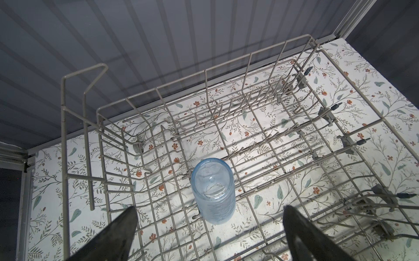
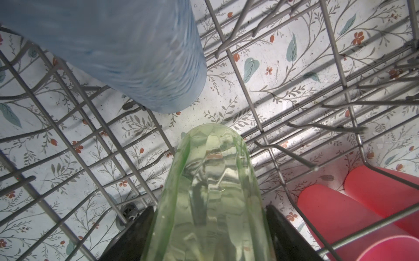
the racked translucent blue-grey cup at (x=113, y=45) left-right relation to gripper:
left
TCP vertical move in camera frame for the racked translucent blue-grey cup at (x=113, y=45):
up
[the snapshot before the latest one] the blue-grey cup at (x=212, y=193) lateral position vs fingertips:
right 7 millimeters
